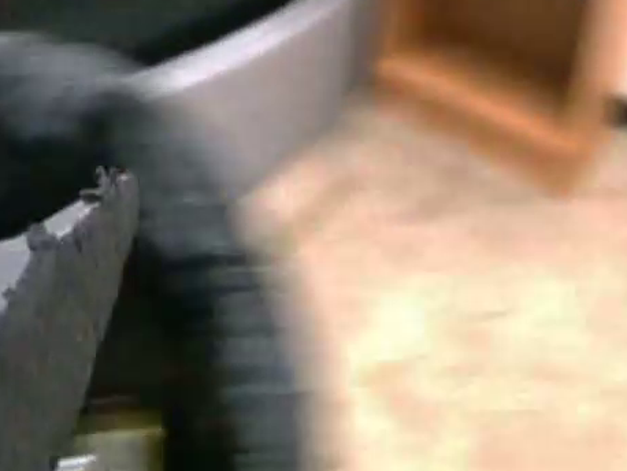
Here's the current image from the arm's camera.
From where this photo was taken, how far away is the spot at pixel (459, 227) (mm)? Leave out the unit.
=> 1005
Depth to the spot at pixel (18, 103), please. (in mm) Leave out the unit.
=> 264
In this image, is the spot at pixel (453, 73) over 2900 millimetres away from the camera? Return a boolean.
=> false
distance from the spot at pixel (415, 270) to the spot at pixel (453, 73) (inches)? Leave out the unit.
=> 16.2
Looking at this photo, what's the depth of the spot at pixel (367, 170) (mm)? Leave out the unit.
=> 1099
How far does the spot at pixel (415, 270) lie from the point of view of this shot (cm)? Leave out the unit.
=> 93.1
